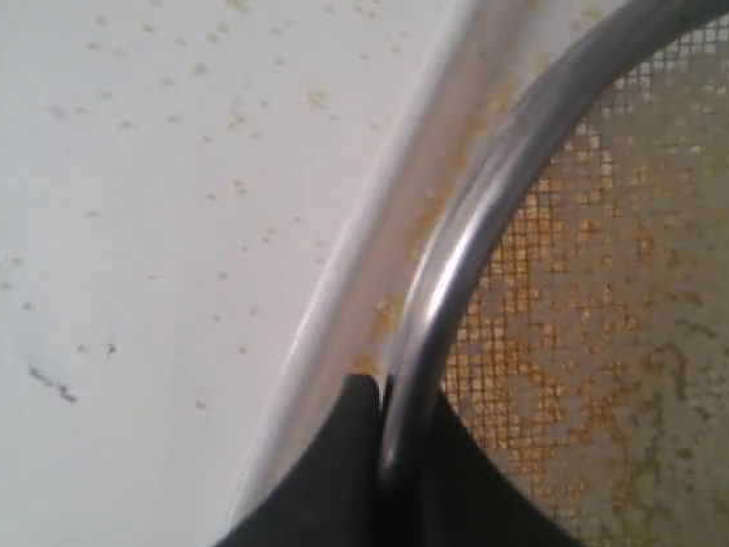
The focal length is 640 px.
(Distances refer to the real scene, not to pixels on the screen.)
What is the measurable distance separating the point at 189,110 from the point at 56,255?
0.049 meters

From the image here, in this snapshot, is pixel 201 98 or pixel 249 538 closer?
pixel 249 538

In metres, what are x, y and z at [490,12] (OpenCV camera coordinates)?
(0.034, -0.070, 0.170)

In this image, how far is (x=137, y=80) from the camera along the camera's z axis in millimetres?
161

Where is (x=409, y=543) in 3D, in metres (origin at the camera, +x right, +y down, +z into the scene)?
(0.006, 0.037, 0.089)

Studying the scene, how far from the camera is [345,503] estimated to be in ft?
0.253

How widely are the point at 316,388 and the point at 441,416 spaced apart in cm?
8.0

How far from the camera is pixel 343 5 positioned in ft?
0.548

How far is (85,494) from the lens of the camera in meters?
0.170

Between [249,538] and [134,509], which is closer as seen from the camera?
[249,538]

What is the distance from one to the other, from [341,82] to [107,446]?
112 mm

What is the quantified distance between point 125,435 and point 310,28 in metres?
0.116

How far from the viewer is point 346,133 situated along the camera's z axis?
0.558 feet

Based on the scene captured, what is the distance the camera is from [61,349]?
16.5cm

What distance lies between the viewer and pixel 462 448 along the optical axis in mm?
90

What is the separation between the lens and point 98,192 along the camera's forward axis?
0.162 metres

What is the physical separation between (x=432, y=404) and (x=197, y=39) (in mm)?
115

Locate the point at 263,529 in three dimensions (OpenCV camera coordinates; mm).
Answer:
(-11, 28, 72)

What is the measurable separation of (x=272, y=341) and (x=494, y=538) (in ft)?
0.361

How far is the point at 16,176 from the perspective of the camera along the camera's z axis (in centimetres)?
15.9

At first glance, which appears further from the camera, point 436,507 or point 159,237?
point 159,237
